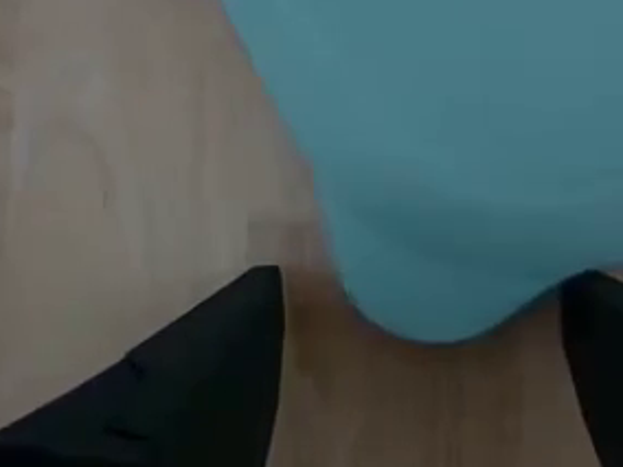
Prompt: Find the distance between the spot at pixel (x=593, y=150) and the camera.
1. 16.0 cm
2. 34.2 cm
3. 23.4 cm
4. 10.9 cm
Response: 4. 10.9 cm

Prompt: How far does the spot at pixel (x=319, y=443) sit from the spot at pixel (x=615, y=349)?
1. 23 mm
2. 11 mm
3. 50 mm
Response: 3. 50 mm

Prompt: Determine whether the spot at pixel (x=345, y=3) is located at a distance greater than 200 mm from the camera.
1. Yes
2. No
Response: 2. No

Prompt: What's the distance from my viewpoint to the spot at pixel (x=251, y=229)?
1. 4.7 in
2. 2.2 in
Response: 1. 4.7 in

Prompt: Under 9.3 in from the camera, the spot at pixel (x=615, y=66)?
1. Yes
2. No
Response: 1. Yes

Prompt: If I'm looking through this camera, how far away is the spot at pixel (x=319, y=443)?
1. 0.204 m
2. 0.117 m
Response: 2. 0.117 m

